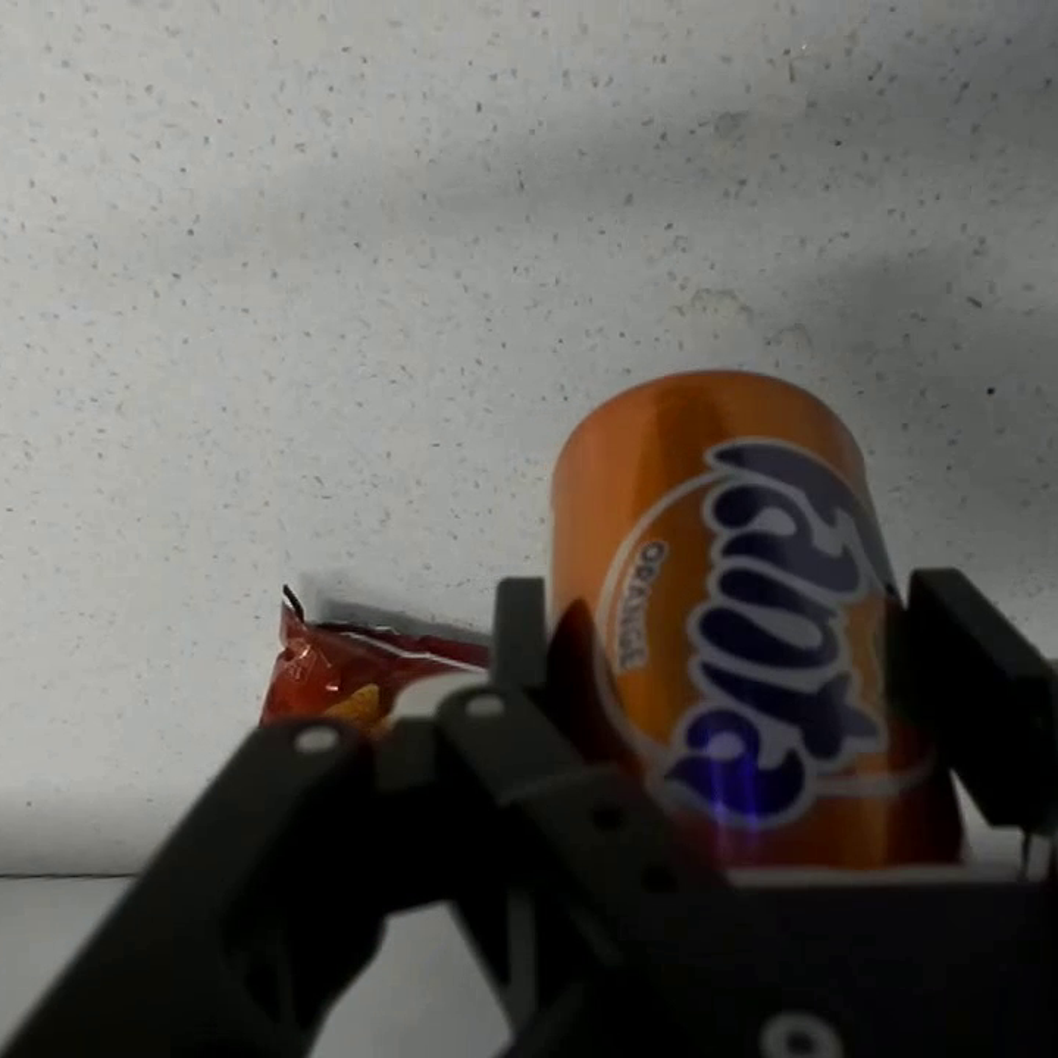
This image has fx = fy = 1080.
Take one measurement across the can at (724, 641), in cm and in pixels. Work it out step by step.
Real span: about 4.6 cm
Edges: (575, 681), (897, 595)
Span in the image = sqrt((897 - 575)^2 + (681 - 595)^2) = 333 px
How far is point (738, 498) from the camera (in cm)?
14.4
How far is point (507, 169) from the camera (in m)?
0.357
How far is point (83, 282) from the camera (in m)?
0.409
